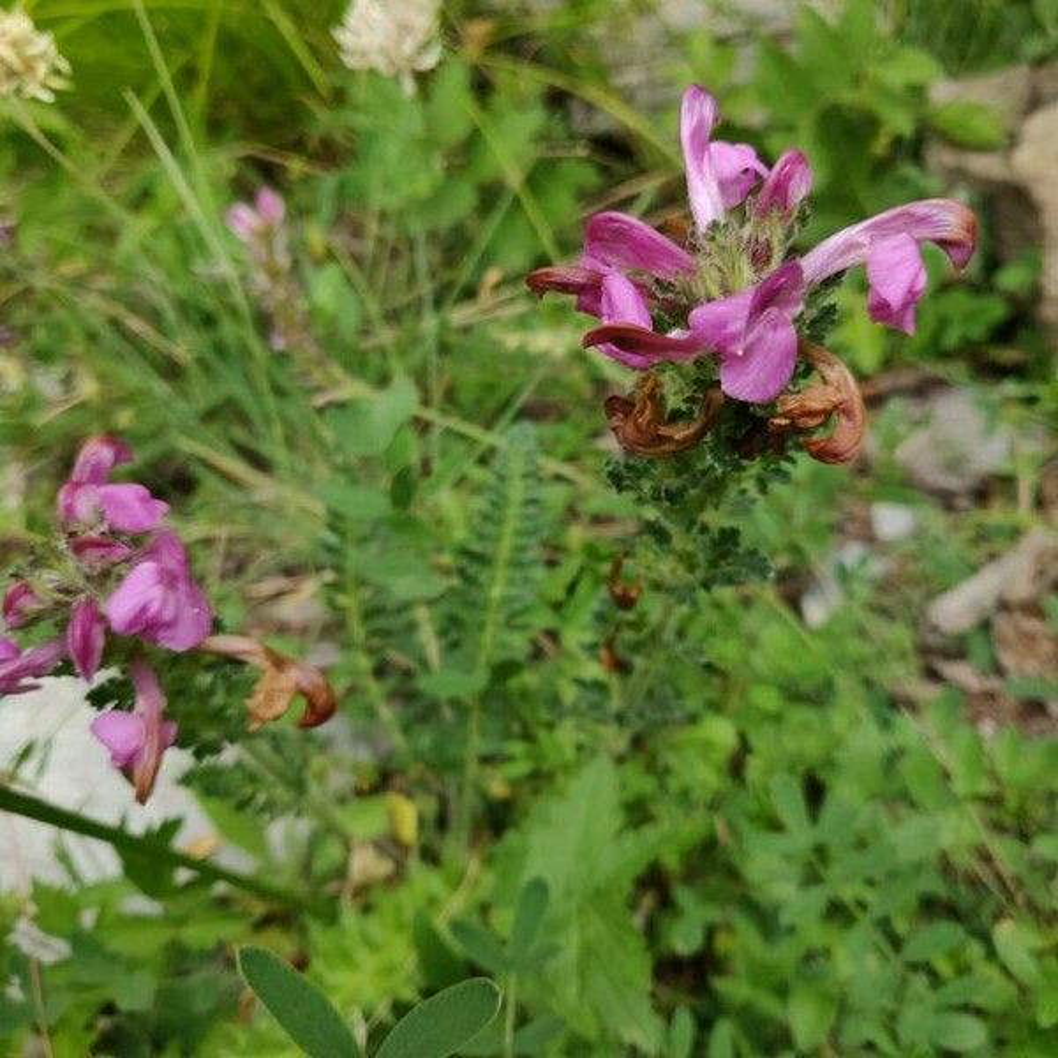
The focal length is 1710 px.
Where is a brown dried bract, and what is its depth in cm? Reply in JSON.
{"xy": [277, 681], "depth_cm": 24.3}
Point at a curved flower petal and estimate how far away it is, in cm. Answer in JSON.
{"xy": [889, 224], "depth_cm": 20.9}
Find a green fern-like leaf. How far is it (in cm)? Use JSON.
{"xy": [501, 563], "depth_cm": 29.6}
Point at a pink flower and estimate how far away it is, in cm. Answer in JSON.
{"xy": [743, 265], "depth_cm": 20.7}
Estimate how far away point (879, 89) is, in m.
0.390
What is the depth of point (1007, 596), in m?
0.341
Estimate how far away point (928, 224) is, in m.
0.207
